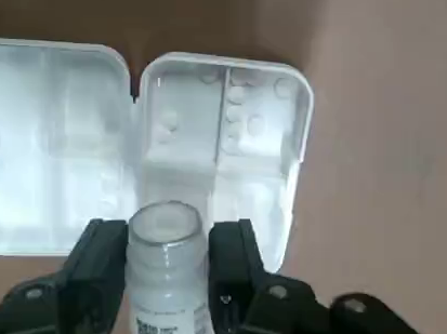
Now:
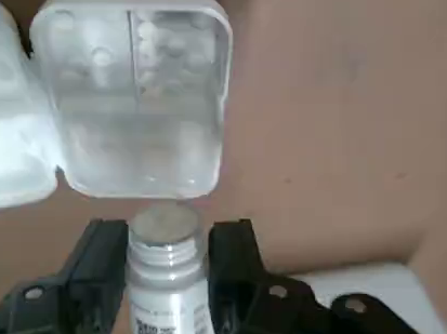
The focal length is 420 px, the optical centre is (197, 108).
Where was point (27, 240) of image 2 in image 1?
hidden
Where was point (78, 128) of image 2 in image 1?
[156, 183]
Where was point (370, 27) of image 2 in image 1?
[440, 128]
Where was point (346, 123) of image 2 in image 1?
[419, 234]
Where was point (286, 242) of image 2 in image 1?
out of view
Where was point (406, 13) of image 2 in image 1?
out of view
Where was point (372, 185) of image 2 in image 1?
out of view
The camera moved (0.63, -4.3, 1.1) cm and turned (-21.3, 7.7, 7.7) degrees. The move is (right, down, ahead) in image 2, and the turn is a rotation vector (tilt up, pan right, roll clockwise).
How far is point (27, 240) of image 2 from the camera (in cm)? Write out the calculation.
Match in image 1: hidden, so can't triangulate
Depth by eye ≈ 26.4 cm
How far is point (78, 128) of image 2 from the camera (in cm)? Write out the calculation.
Match in image 1: (156, 183)
Lens distortion: small
With the camera's turn undone = (156, 183) rotated by (21.3, -7.7, -7.7) degrees = (97, 34)
Disparity in y = 34 − 128 = -94 px
Pixels from centre = 34 − 108 = -74 px
Depth = (focal length × move down − pixels from centre × move ahead) ÷ disparity = (420 × (-4.3) − (-74) × 1.1) ÷ (-94) = (-1806 − (-81.4)) ÷ (-94) = -1724.6 ÷ (-94) = 18.3 cm
